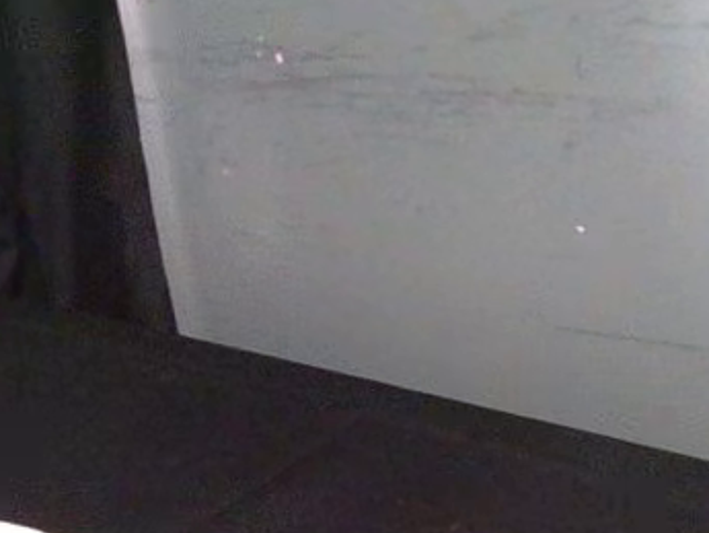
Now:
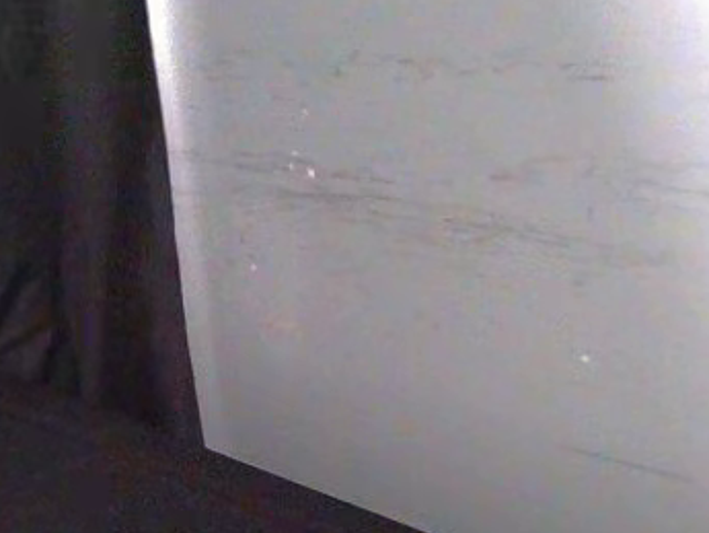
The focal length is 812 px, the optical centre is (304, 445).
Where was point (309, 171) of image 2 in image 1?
[276, 57]
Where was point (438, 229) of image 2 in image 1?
[416, 103]
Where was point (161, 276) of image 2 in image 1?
[128, 185]
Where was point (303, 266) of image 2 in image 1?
[276, 163]
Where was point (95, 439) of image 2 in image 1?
[59, 332]
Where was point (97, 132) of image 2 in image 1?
[49, 27]
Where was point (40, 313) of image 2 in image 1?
[1, 229]
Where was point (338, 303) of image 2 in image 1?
[315, 199]
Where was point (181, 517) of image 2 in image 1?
[151, 393]
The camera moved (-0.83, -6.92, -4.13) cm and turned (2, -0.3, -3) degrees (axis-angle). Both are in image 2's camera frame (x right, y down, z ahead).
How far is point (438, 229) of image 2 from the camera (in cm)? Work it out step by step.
Match in image 1: (416, 103)
Lens distortion: small
With the camera's turn undone = (416, 103) rotated by (-2, 0.3, 3) degrees = (436, 142)
Shift in y = 142 - 229 = -87 px
Pixels from centre = 142 - 445 = -303 px
Depth = (focal length · move down - pixels from centre · move ahead) / shift = (812 · (-6.92) - (-303) · (-4.13)) / (-87) = (-5619.04 - 1251.39) / (-87) = -6870.43 / (-87) = 79.0 cm
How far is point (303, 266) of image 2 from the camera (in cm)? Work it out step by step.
Match in image 1: (276, 163)
Lens distortion: small
With the camera's turn undone = (276, 163) rotated by (-2, 0.3, 3) degrees = (294, 193)
Shift in y = 193 - 266 = -73 px
Pixels from centre = 193 - 445 = -252 px
Depth = (focal length · move down - pixels from centre · move ahead) / shift = (812 · (-6.92) - (-252) · (-4.13)) / (-73) = (-5619.04 - 1040.76) / (-73) = -6659.8 / (-73) = 91.2 cm
